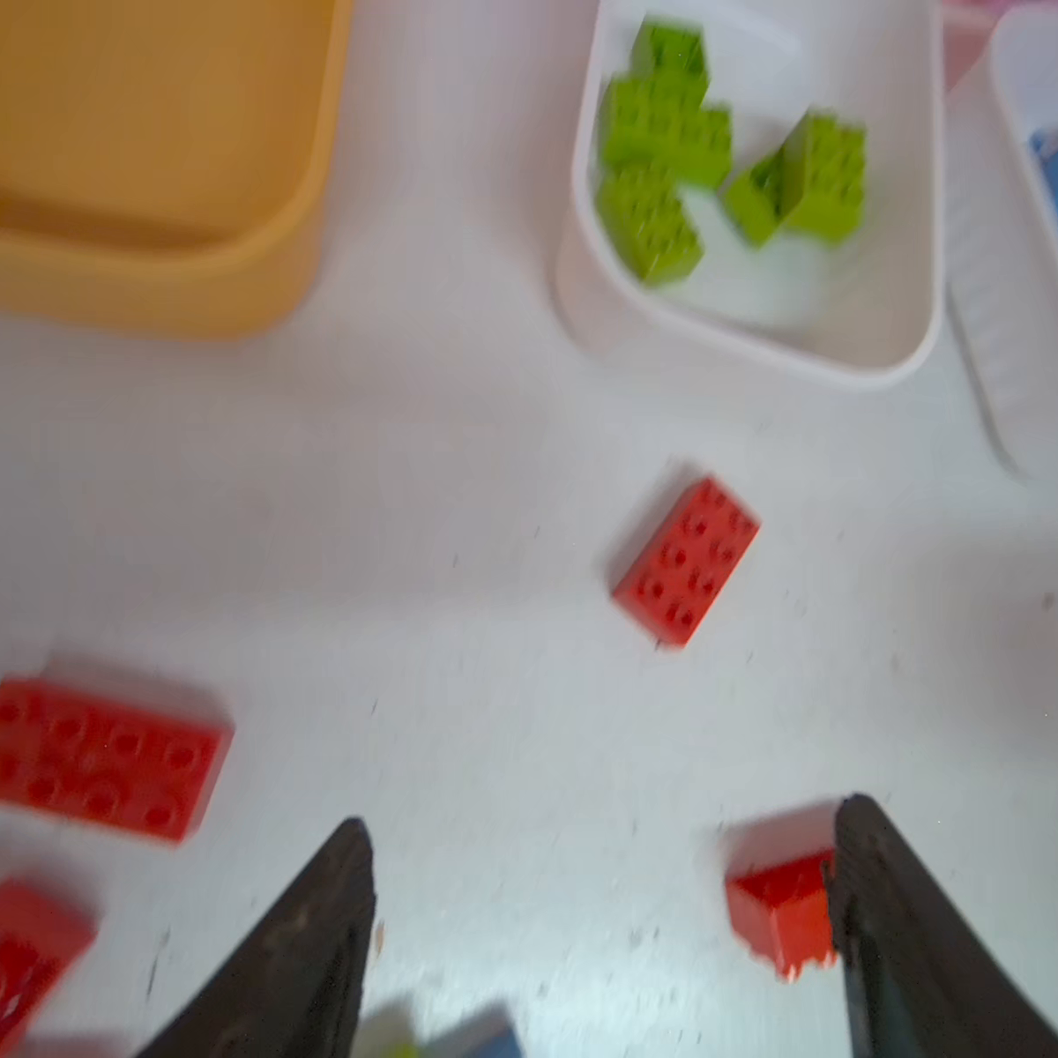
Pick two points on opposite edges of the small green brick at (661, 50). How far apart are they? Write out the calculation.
True size ≈ 3.9 cm
Edge pixels: (635, 38), (709, 72)
Size in the image = √((709 − 635)² + (72 − 38)²) = 81 px
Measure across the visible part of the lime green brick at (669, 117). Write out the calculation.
True size ≈ 3.9 cm
Edge pixels: (660, 163), (676, 85)
Size in the image = √((676 − 660)² + (163 − 85)²) = 80 px
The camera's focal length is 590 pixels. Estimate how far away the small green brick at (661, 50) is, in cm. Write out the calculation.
Depth = focal length × true size / size in the image = 590 × 3.9 / 81 = 28.4 cm
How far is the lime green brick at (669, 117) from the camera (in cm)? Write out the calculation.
Depth = focal length × true size / size in the image = 590 × 3.9 / 80 = 28.8 cm
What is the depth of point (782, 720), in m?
0.262
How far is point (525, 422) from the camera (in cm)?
25.7
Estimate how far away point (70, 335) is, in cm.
21.6
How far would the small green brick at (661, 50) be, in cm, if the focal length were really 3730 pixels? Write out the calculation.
Depth = focal length × true size / size in the image = 3730 × 3.9 / 81 = 179.6 cm
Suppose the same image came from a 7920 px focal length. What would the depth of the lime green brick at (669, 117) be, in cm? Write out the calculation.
Depth = focal length × true size / size in the image = 7920 × 3.9 / 80 = 386.1 cm
